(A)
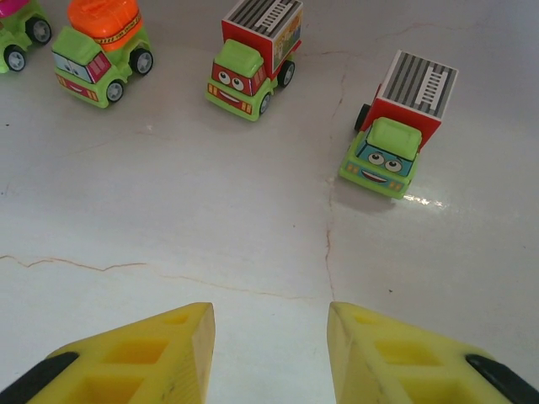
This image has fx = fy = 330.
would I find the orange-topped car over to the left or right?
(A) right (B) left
B
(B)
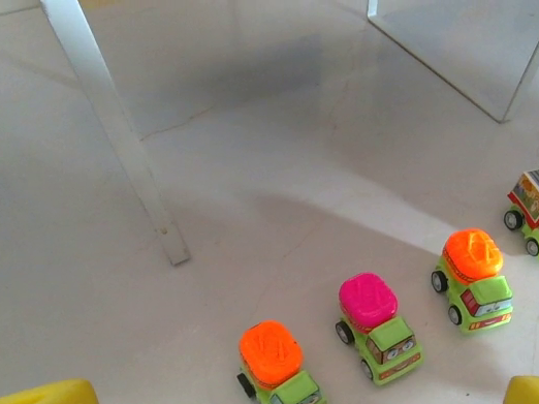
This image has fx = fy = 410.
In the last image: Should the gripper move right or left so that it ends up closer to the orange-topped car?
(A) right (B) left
A
